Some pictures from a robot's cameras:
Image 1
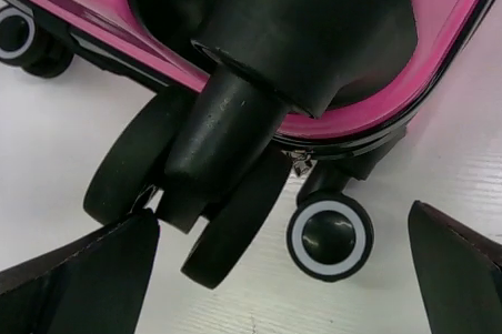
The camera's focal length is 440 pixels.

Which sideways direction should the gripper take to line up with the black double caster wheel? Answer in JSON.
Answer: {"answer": "left"}
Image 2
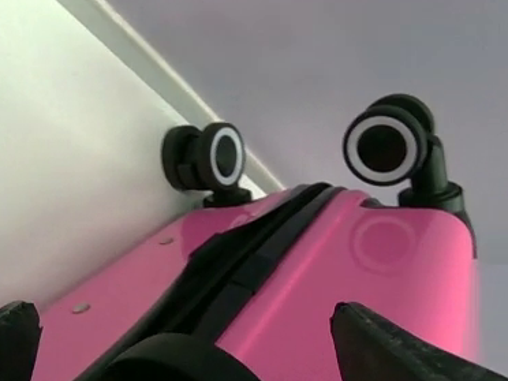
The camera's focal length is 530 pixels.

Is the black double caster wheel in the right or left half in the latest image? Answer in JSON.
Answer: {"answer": "right"}
